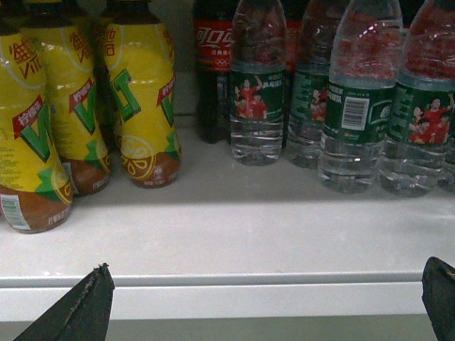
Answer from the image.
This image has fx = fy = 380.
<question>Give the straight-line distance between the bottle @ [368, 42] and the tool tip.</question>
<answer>31.0 centimeters</answer>
